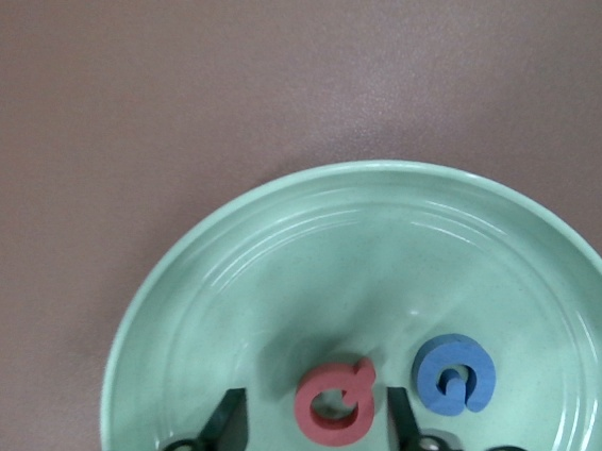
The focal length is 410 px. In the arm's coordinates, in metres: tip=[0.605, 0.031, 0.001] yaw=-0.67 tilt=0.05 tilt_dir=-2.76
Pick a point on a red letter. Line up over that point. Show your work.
Red letter: pixel (334, 401)
Spot straight below the gripper: (315, 406)
Offset right in the picture ≈ 0.007 m
Offset up in the picture ≈ -0.001 m
Picture right, in the arm's axes = (cos(yaw), sin(yaw)) = (cos(-0.67), sin(-0.67)) = (0.784, -0.621)
Picture up, in the arm's axes = (-sin(yaw), cos(yaw)) = (0.621, 0.784)
Move = offset right × picture right + offset up × picture up = 0.007 × (0.784, -0.621) + (-0.001) × (0.621, 0.784) = (0.005, -0.005) m
Goal = tip + move = (0.605, 0.031) + (0.005, -0.005) = (0.610, 0.026) m
Length of the move = √(0.005² + (-0.005)²) = 0.007 m
Already lined up (within 0.02 m)? 0.007 < 0.02, so yes
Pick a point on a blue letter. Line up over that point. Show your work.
Blue letter: pixel (453, 374)
Spot straight below the gripper: (315, 406)
Offset right in the picture ≈ 0.054 m
Offset up in the picture ≈ 0.012 m
Picture right, in the arm's axes = (cos(yaw), sin(yaw)) = (cos(-0.67), sin(-0.67)) = (0.784, -0.621)
Picture up, in the arm's axes = (-sin(yaw), cos(yaw)) = (0.621, 0.784)
Move = offset right × picture right + offset up × picture up = 0.054 × (0.784, -0.621) + 0.012 × (0.621, 0.784) = (0.050, -0.024) m
Goal = tip + move = (0.605, 0.031) + (0.050, -0.024) = (0.655, 0.007) m
Length of the move = √(0.050² + (-0.024)²) = 0.055 m
Already lined up (within 0.02 m)? 0.055 ≥ 0.02, so no
